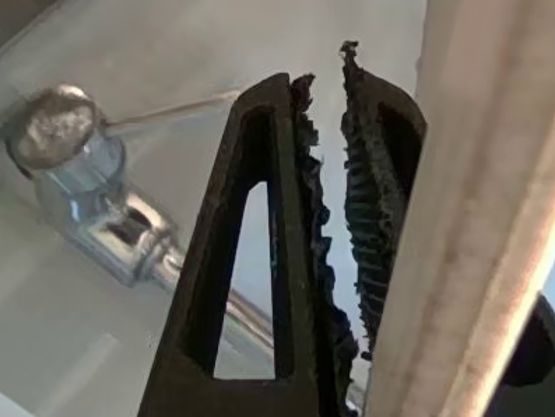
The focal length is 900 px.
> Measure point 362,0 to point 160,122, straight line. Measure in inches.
Just about 7.7 inches.
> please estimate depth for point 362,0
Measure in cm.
Point 362,0 sits about 64.8 centimetres away.
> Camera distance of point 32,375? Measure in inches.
The depth is 19.2 inches.
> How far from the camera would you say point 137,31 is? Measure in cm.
Approximately 54.2 centimetres.
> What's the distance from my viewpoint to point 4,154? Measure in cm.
It's 47.2 centimetres away.
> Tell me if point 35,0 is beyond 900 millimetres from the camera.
no
